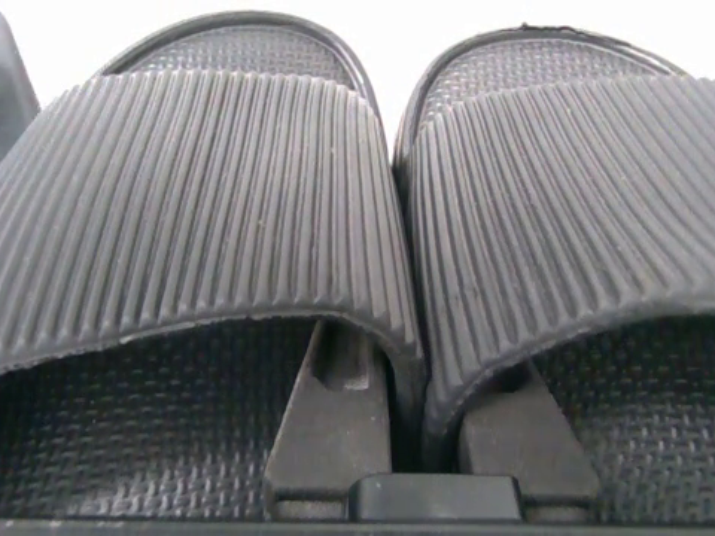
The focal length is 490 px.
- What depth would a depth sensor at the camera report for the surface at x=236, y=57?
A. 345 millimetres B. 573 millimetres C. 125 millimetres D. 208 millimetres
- C
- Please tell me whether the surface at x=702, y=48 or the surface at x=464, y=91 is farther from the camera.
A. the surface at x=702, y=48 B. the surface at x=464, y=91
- A
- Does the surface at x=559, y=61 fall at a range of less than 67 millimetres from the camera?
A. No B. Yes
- A
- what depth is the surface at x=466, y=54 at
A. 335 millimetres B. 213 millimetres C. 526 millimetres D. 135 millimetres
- D
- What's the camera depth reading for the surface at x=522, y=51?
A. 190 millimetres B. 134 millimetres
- B
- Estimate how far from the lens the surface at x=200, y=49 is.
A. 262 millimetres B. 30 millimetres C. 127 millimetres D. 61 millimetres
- C
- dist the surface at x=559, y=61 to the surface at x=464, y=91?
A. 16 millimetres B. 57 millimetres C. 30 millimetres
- C
